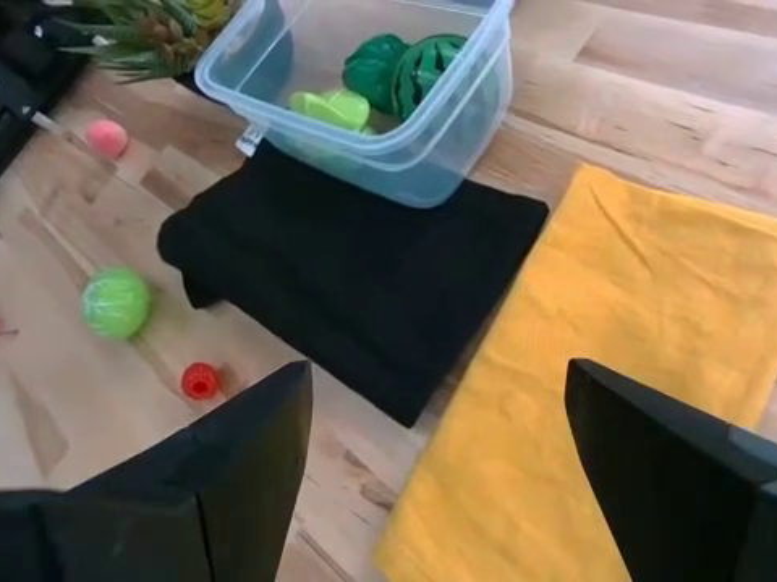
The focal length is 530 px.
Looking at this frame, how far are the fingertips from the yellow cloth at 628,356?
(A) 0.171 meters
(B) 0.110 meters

A

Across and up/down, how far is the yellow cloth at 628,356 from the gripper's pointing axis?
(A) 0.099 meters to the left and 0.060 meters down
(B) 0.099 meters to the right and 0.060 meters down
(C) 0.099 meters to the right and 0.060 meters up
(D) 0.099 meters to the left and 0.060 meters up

B

